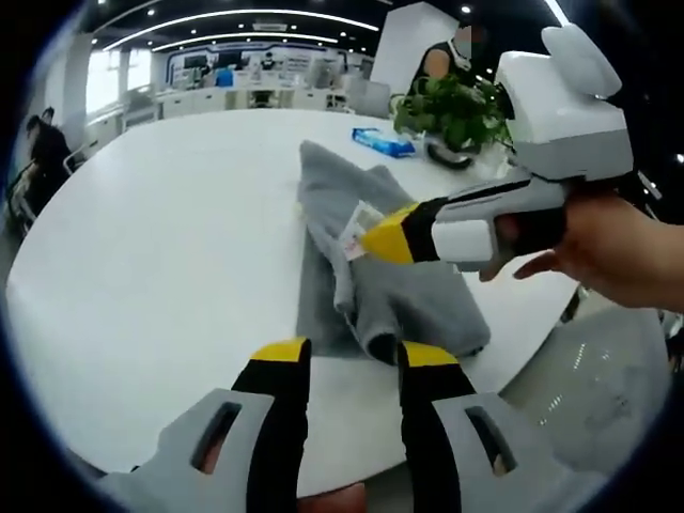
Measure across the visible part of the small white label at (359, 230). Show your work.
Actual size ~ 4.1 cm
Opposite edges: (346, 257), (372, 206)
Size in the image = sqrt((372 - 346)**2 + (257 - 206)**2) = 57 px
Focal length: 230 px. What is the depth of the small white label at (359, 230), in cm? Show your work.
Distance = focal length * actual size / size in the image = 230 * 4.1 / 57 = 16.5 cm
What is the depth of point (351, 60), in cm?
407.9
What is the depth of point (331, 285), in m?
0.204
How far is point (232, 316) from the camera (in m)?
0.162
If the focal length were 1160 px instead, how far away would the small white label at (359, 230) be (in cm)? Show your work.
Distance = focal length * actual size / size in the image = 1160 * 4.1 / 57 = 83.4 cm
